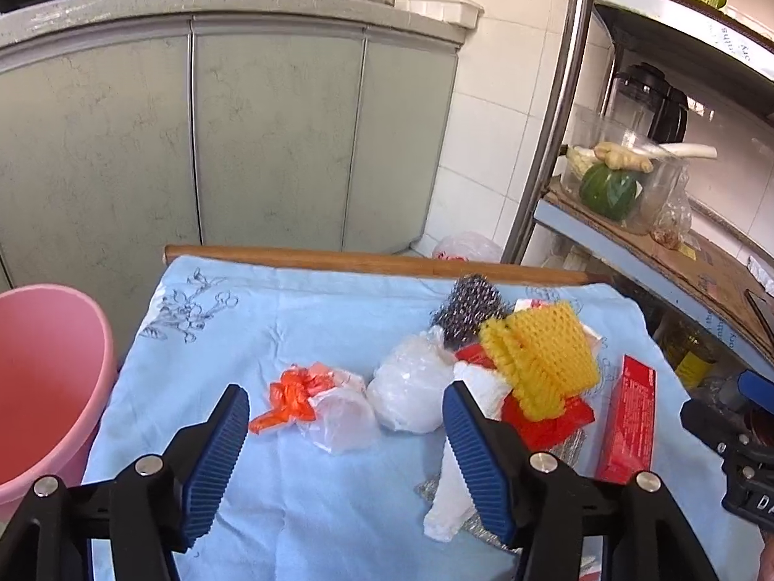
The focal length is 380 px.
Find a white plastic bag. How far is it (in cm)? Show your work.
Pixel: (404, 394)
Edges: (398, 430), (422, 333)
Size in pixels = sqrt((422 - 398)^2 + (430 - 333)^2) = 100 px
Actual size: about 6.2 cm
Depth = focal length * actual size / size in pixels = 380 * 6.2 / 100 = 23.6 cm
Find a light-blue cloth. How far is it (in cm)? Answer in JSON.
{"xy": [315, 572], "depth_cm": 15.7}
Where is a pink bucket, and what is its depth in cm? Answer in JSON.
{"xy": [41, 360], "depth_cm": 30.5}
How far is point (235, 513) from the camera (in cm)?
17.8
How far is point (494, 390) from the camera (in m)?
0.187
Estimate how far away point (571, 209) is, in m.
0.517
